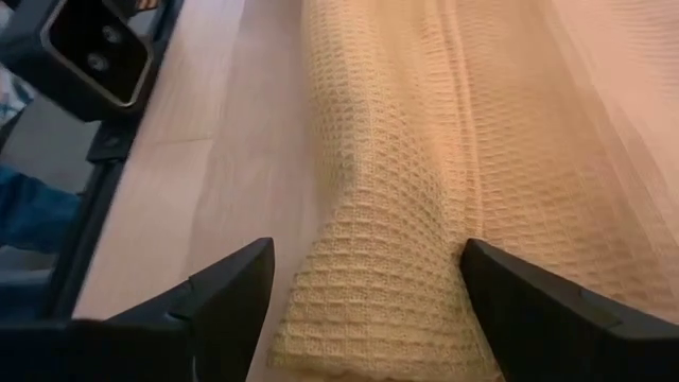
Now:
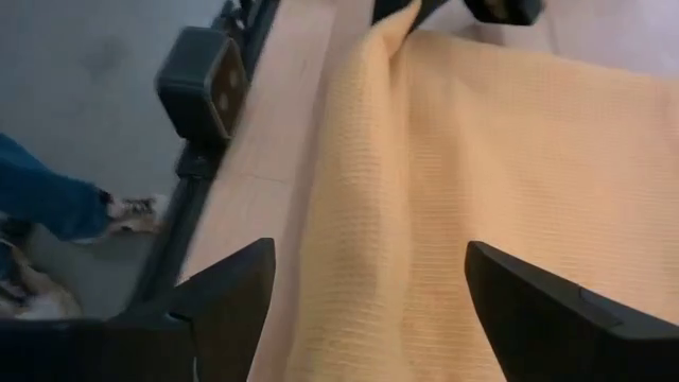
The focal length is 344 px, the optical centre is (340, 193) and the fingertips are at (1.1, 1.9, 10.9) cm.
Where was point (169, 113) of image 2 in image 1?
[38, 88]
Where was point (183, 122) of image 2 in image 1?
[61, 98]
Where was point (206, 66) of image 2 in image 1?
[40, 24]
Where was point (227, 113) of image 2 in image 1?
[111, 74]
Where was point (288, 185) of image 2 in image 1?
[206, 142]
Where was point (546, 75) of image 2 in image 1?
out of view
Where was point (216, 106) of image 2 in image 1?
[84, 68]
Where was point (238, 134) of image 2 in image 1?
[152, 99]
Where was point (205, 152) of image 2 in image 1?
[114, 130]
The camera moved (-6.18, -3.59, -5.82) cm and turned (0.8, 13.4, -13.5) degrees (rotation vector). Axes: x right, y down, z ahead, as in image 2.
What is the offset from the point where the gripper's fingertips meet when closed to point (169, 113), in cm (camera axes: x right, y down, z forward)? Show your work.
Same point in image 1: (38, 88)
Lens distortion: small
With the camera's turn undone = (38, 88) rotated by (-0.8, -13.4, 13.5) degrees = (-94, -33)
Shift in x = -94 − 169 = -263 px
Pixels from centre = -94 − 340 = -434 px
Depth = (focal length × move right − pixels from centre × move ahead) / shift = (344 × (-6.18) − (-434) × (-5.82)) / (-263) = (-2125.92 − 2525.88) / (-263) = -4651.8 / (-263) = 17.7 cm
Right of the camera = (x − centre x) × depth / focal length = (169 − 340) × 17.7 / 344 = -8.8 cm
Down from the camera = (y − centre y) × depth / focal length = (113 − 193) × 17.7 / 344 = -4.1 cm
Offset = (right, down, depth) − fingertips = (-8.8, -4.1, 17.7) − (1.1, 1.9, 10.9) = (-9.9, -6.0, 6.8) cm
Between the fingers? no
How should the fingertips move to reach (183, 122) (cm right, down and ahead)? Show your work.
Same point in image 1: (61, 98)
Lens distortion: small
With the camera's turn undone = (61, 98) rotated by (-0.8, -13.4, 13.5) degrees = (-62, -10)
Shift in x = -62 − 183 = -245 px
Pixels from centre = -62 − 340 = -402 px
Depth = (focal length × move right − pixels from centre × move ahead) / shift = (344 × (-6.18) − (-402) × (-5.82)) / (-245) = (-2125.92 − 2339.64) / (-245) = -4465.56 / (-245) = 18.2 cm
Right of the camera = (x − centre x) × depth / focal length = (183 − 340) × 18.2 / 344 = -8.3 cm
Down from the camera = (y − centre y) × depth / focal length = (122 − 193) × 18.2 / 344 = -3.8 cm
Offset = (right, down, depth) − fingertips = (-8.3, -3.8, 18.2) − (1.1, 1.9, 10.9) = (-9.4, -5.7, 7.3) cm
Between the fingers? no
